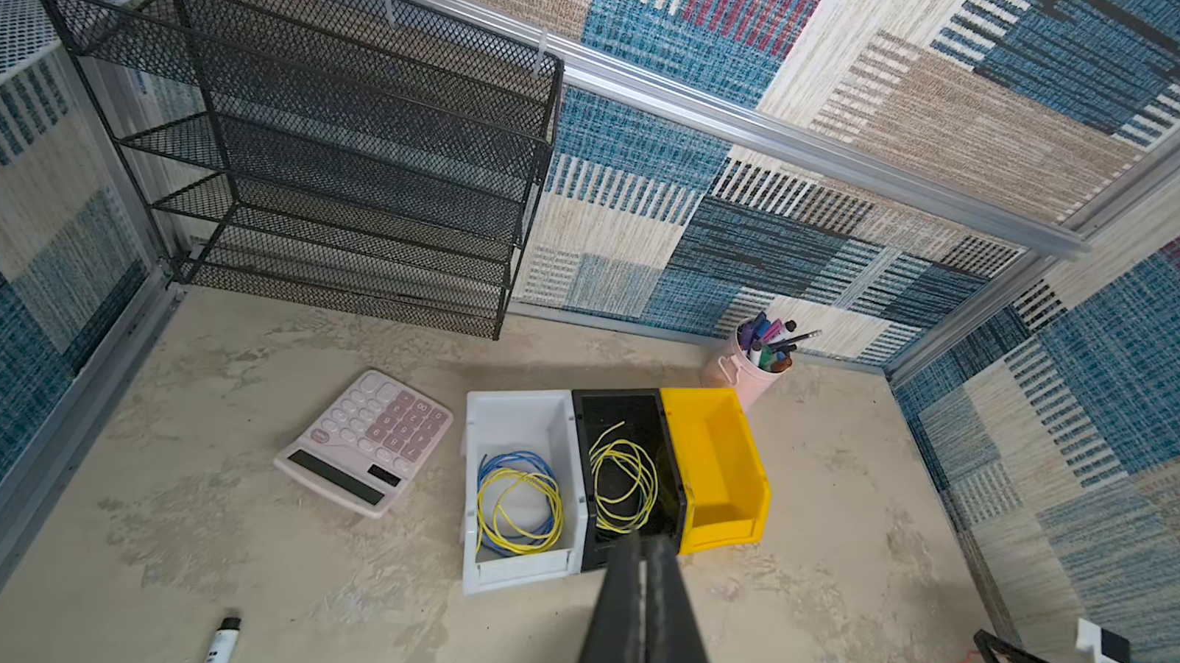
Question: For the calculator to be kept by the crop, which half of the frame should be trimmed off, right or left?
Answer: right

Question: If the arm reached for the image centre instead of the calculator, which way would it need to shift to reach the calculator, left or right?
Answer: left

